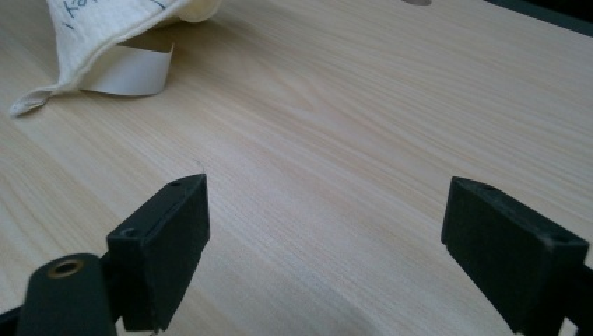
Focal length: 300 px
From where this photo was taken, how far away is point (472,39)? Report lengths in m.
The camera is 0.308 meters from point (472,39).
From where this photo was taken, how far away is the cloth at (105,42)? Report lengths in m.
The camera is 0.180 meters from the cloth at (105,42).
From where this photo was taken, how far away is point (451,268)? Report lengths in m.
The camera is 0.144 meters from point (451,268).
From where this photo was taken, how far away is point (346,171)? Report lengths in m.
The camera is 0.176 meters from point (346,171).
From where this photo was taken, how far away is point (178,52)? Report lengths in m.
The camera is 0.234 meters from point (178,52).
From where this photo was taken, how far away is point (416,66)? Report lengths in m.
The camera is 0.262 meters from point (416,66).
